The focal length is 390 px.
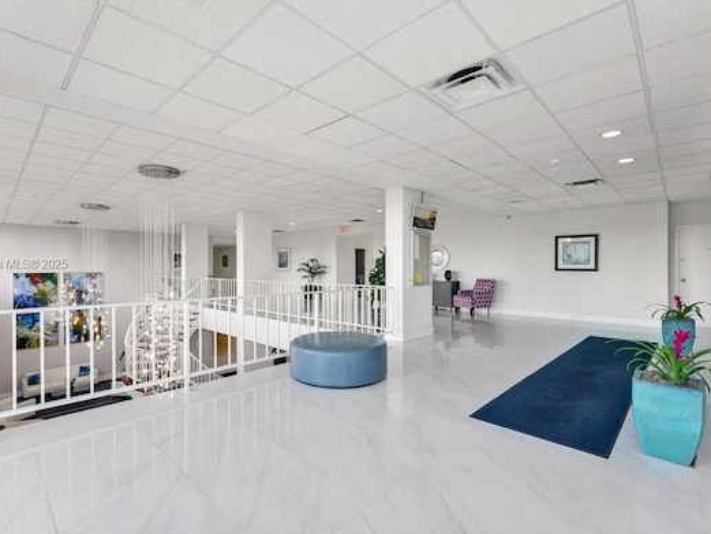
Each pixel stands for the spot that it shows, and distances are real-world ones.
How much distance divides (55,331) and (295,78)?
12015 millimetres

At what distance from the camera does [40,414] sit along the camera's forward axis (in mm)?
8425

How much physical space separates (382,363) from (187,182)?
4.00 m

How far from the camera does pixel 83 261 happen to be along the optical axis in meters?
11.0

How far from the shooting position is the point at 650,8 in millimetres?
2207

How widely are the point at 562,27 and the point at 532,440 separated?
272 cm

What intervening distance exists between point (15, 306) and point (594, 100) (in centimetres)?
1310

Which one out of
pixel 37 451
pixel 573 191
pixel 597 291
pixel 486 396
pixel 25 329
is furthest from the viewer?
pixel 25 329

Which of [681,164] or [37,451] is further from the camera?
[681,164]

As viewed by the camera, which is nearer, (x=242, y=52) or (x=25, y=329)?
(x=242, y=52)

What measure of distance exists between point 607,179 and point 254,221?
22.3ft

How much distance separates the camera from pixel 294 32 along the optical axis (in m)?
2.25

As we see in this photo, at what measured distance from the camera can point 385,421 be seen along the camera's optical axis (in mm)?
3149

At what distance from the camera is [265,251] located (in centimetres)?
927

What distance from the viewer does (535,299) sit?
9.58 meters

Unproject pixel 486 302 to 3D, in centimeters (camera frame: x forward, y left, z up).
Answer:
(958, -312, -85)

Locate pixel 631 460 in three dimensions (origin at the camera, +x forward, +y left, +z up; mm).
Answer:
(2654, -1778, -1259)

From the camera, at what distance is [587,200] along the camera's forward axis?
7.86 meters

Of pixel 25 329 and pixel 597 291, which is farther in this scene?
pixel 25 329

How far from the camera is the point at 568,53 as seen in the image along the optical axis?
262cm

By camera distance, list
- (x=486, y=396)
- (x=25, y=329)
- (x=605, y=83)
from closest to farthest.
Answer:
1. (x=605, y=83)
2. (x=486, y=396)
3. (x=25, y=329)

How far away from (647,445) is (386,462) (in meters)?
1.75

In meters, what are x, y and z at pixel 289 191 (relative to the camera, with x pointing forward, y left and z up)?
(6.65, 1.15, 1.30)
